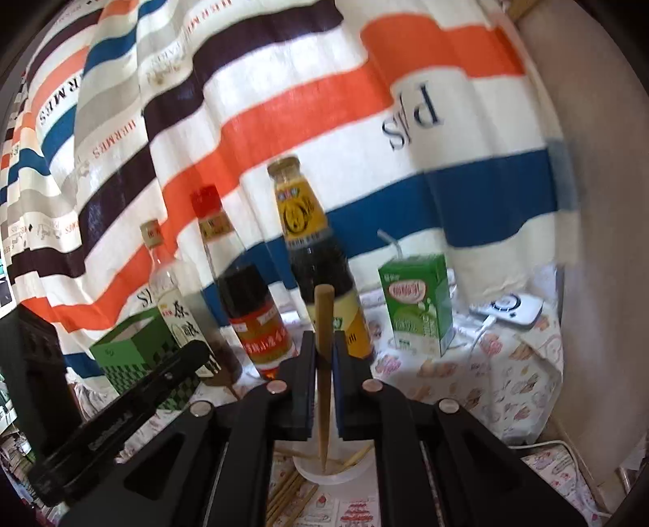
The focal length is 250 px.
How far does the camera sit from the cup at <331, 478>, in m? About 0.184 m from the camera.
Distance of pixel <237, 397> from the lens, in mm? Roughly 288 mm from the viewpoint.
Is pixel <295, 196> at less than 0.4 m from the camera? yes
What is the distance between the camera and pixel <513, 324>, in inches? Around 8.5 in.
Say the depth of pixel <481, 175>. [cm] I'd estimate 14.3 cm.
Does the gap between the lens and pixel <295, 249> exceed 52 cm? no
